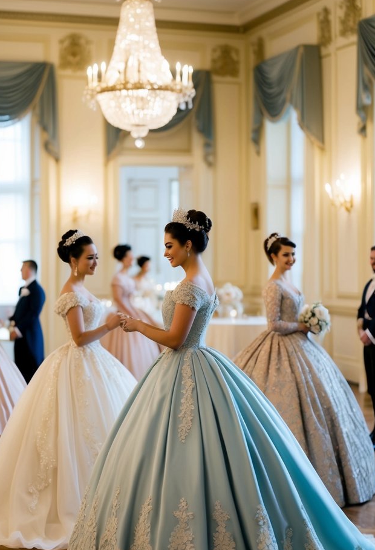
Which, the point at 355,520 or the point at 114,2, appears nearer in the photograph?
the point at 355,520

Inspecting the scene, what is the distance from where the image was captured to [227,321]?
347 inches

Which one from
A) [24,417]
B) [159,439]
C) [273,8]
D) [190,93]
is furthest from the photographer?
[273,8]

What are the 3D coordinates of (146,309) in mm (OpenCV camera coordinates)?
(-419, 357, 9345)

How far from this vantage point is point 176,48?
11739mm

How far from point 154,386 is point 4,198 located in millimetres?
8018

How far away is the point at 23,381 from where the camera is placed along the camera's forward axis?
6.34m

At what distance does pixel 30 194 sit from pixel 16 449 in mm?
7047

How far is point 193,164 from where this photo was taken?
1194 centimetres

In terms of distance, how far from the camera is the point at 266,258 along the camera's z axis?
11566 millimetres

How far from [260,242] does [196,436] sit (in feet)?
26.6

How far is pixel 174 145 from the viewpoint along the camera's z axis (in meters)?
11.9

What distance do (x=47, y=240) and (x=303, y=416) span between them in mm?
6538

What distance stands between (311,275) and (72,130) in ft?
11.4

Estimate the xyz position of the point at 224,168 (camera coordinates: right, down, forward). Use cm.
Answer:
(49, -140, 1201)

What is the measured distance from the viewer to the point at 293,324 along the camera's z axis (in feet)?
18.3

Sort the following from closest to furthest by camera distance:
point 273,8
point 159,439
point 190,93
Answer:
point 159,439, point 190,93, point 273,8

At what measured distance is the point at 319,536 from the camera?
3802mm

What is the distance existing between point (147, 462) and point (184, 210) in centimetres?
109

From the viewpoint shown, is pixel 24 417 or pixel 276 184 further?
pixel 276 184

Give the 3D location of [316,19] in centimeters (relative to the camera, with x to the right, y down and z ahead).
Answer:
(143, -284, 1027)

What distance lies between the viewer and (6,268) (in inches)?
446

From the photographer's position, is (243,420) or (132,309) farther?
(132,309)
